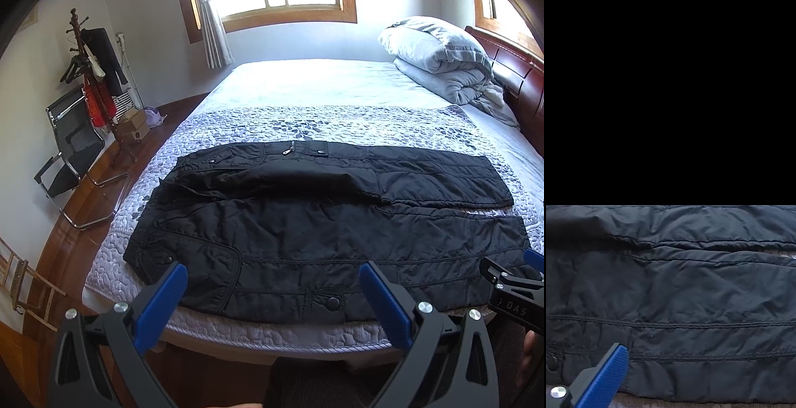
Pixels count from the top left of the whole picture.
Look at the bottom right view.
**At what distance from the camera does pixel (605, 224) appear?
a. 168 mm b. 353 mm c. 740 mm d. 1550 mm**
b

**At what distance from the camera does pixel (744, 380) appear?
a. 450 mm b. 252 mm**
b

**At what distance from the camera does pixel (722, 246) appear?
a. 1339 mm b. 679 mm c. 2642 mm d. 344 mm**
d

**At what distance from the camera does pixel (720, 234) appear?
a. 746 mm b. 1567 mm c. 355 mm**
c

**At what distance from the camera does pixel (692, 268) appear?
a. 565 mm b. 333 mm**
b

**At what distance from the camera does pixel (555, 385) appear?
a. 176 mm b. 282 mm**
b

